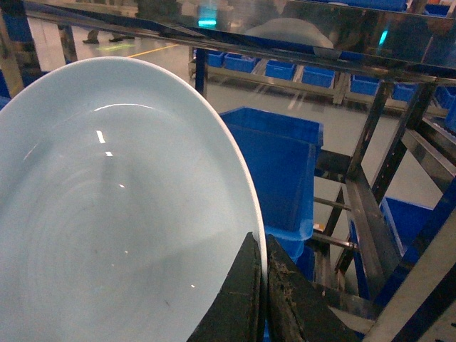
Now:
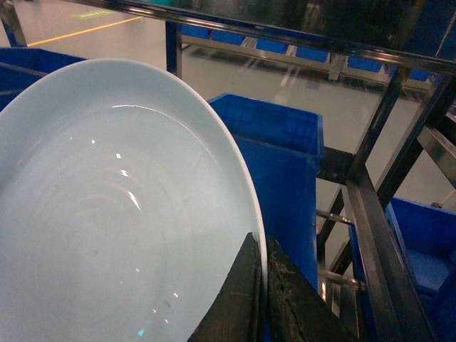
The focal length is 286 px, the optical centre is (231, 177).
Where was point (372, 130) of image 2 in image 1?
[365, 135]
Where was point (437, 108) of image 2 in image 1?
[415, 115]
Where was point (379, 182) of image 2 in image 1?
[373, 180]
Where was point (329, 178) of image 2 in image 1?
[330, 176]
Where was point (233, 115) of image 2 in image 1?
[249, 125]
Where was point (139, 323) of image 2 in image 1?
moved
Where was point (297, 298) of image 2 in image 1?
on the gripper
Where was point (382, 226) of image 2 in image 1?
[372, 205]
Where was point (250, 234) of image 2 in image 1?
on the gripper
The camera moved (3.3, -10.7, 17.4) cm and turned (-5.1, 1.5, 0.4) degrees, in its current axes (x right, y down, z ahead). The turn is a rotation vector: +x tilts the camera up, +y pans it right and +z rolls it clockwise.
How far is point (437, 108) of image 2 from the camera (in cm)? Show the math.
Match in image 1: (415, 115)
Lens distortion: small
With the camera's turn undone = (415, 115) rotated by (5.1, -1.5, -0.4) degrees = (408, 88)
Shift in x = 408 - 437 = -29 px
Pixels from centre = 408 - 231 = 177 px
Depth = (focal length * move right - pixels from centre * move ahead) / shift = (286 * 3.3 - 177 * 17.4) / (-29) = (943.8 - 3079.8) / (-29) = -2136 / (-29) = 73.7 cm
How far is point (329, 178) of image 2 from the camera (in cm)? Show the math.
Match in image 1: (330, 176)
Lens distortion: small
With the camera's turn undone = (330, 176) rotated by (5.1, -1.5, -0.4) degrees = (322, 150)
Shift in y = 150 - 178 = -28 px
Pixels from centre = 150 - 177 = -27 px
Depth = (focal length * move down - pixels from centre * move ahead) / shift = (286 * (-10.7) - (-27) * 17.4) / (-28) = (-3060.2 - (-469.8)) / (-28) = -2590.4 / (-28) = 92.5 cm
